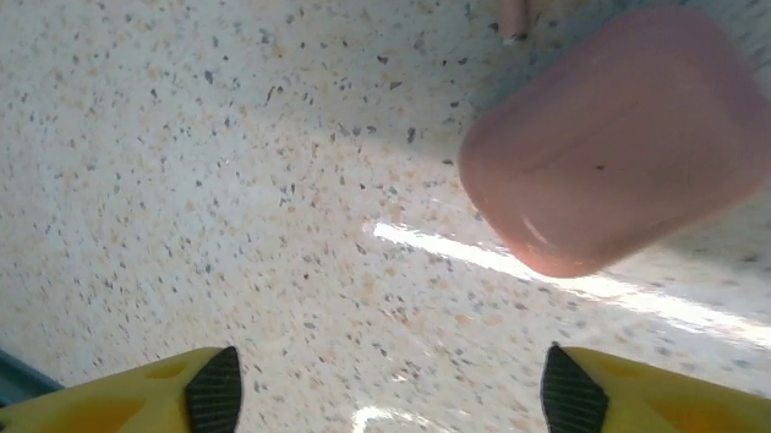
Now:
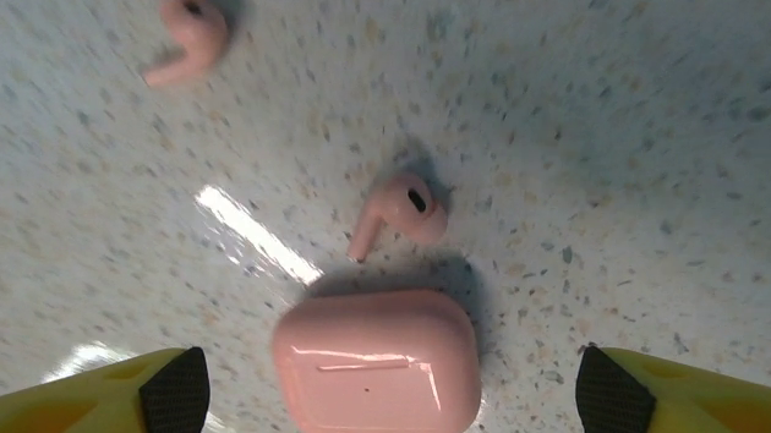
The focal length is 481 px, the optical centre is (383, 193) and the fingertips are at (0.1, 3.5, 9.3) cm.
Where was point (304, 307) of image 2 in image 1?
[482, 121]
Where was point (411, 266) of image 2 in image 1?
[589, 15]
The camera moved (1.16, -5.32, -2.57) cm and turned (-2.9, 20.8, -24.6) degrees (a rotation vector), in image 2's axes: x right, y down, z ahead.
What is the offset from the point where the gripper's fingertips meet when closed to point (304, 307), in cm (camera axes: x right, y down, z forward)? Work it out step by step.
In image 1: (482, 121)
Lens distortion: small
Without the rotation = (482, 121) rotated by (2.9, -20.8, 24.6) degrees = (337, 108)
Shift in y = 108 - 307 = -199 px
Pixels from centre = 108 - 193 = -85 px
Depth = (focal length * move down - pixels from centre * move ahead) / shift = (481 * (-5.32) - (-85) * (-2.57)) / (-199) = (-2558.92 - 218.45) / (-199) = -2777.37 / (-199) = 14.0 cm
Right of the camera = (x - centre x) * depth / focal length = (304 - 383) * 14.0 / 481 = -2.3 cm
Down from the camera = (y - centre y) * depth / focal length = (307 - 193) * 14.0 / 481 = 3.3 cm
From the fingertips = (right, down, depth) - fingertips = (-2.3, 3.3, 14.0) - (0.1, 3.5, 9.3) = (-2.4, -0.2, 4.7) cm
Between the fingers? no
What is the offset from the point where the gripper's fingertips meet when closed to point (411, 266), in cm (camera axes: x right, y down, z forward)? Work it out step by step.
In image 1: (589, 15)
Lens distortion: small
Without the rotation = (589, 15) rotated by (2.9, -20.8, 24.6) degrees = (463, 66)
Shift in y = 66 - 266 = -200 px
Pixels from centre = 66 - 193 = -127 px
Depth = (focal length * move down - pixels from centre * move ahead) / shift = (481 * (-5.32) - (-127) * (-2.57)) / (-200) = (-2558.92 - 326.39) / (-200) = -2885.31 / (-200) = 14.4 cm
Right of the camera = (x - centre x) * depth / focal length = (411 - 383) * 14.4 / 481 = 0.8 cm
Down from the camera = (y - centre y) * depth / focal length = (266 - 193) * 14.4 / 481 = 2.2 cm
From the fingertips = (right, down, depth) - fingertips = (0.8, 2.2, 14.4) - (0.1, 3.5, 9.3) = (0.7, -1.3, 5.1) cm
Between the fingers? no
